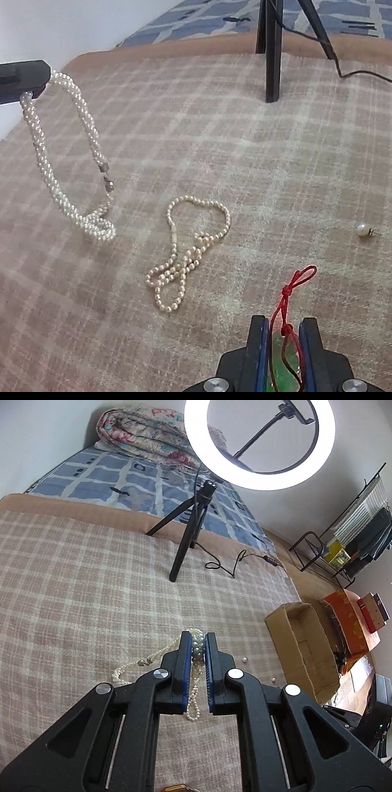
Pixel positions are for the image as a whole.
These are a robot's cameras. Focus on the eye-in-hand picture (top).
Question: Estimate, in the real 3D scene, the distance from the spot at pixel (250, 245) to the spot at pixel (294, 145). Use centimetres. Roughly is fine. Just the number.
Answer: 11

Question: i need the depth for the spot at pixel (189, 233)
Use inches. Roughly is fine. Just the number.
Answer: 10

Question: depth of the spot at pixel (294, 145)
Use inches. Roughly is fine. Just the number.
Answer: 11

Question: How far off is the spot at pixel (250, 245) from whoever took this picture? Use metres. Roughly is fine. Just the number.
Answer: 0.23

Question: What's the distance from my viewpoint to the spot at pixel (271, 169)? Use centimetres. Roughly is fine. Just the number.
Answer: 28

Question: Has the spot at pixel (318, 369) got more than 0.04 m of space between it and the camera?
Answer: yes

